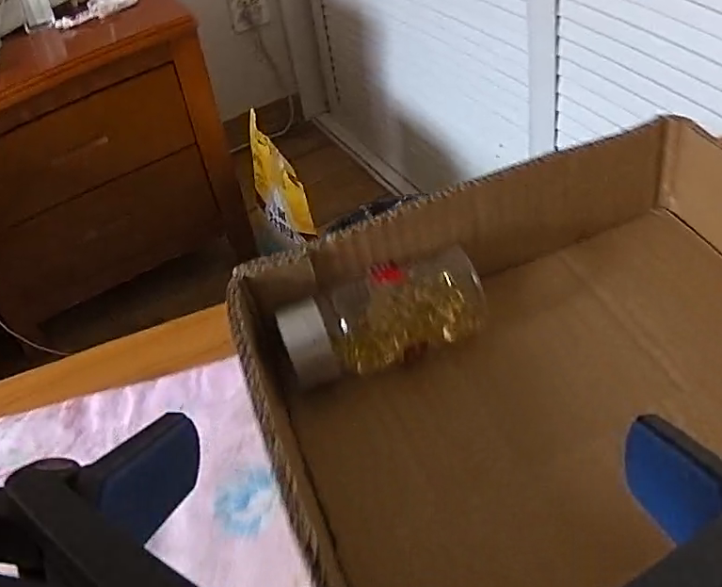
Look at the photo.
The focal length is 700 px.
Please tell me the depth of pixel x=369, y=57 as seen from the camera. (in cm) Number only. 129.5
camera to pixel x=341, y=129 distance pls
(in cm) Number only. 155.3
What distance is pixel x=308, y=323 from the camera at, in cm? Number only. 31.0
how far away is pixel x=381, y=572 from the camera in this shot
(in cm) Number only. 26.3
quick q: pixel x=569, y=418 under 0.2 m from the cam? Nope
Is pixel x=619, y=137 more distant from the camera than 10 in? Yep
